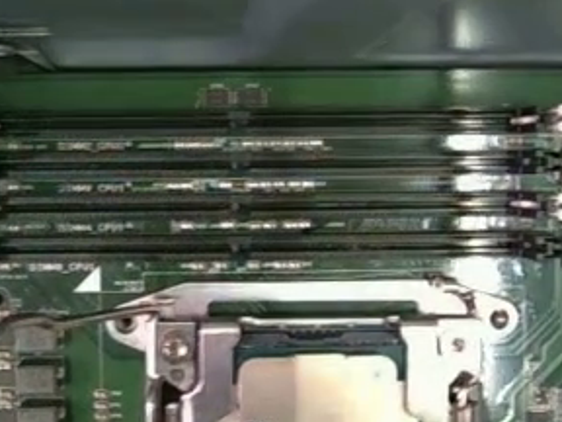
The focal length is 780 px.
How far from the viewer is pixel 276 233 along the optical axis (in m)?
0.198

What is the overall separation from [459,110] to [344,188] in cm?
3.5

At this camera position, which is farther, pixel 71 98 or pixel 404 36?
pixel 71 98

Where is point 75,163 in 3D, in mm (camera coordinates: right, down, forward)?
(-52, -12, 190)

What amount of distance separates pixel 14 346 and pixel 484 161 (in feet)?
0.419

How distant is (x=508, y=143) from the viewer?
201 mm

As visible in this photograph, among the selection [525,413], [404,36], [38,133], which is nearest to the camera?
[404,36]

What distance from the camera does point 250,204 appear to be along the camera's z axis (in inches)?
7.74

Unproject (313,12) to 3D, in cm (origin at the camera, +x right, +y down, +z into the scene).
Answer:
(0.6, -3.6, 13.9)

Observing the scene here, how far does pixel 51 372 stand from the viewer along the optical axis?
0.612 feet

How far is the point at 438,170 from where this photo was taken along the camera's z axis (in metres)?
0.202

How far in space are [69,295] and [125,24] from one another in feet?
0.246

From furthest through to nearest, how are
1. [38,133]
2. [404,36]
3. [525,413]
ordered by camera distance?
[525,413] > [38,133] > [404,36]

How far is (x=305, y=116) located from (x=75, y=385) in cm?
9.0

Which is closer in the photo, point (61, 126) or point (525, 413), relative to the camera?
point (61, 126)

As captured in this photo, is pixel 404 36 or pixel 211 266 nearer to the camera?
pixel 404 36

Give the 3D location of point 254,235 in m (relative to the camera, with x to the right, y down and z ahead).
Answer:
(-0.007, 0.006, 0.197)

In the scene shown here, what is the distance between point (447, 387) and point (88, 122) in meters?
0.112

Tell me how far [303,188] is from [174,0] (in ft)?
0.248

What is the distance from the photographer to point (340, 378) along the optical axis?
0.195 metres

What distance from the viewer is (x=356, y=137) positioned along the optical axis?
7.83 inches

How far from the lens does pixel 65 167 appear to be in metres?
0.190

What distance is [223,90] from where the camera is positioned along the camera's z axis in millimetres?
195
